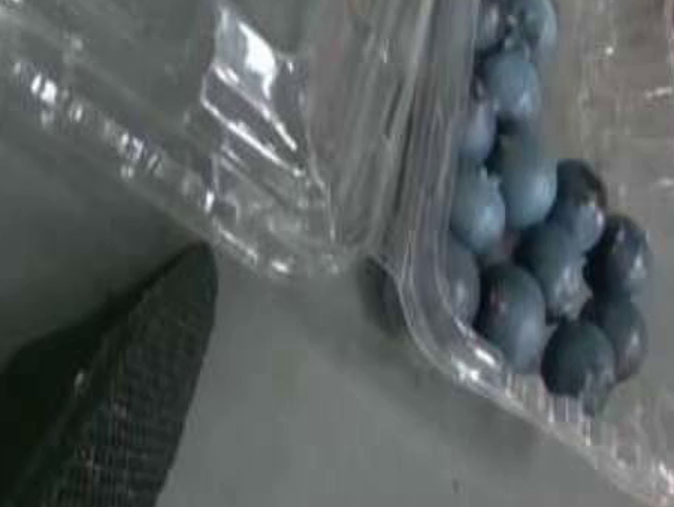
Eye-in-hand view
From the viewpoint of this photo, the container at (541, 231) is 17.3 centimeters away.
From the lens, the spot at (304, 500) is about 13.5 centimeters away.
The range offset of the spot at (174, 462) beyond the spot at (88, 361) is 2.3 centimeters.
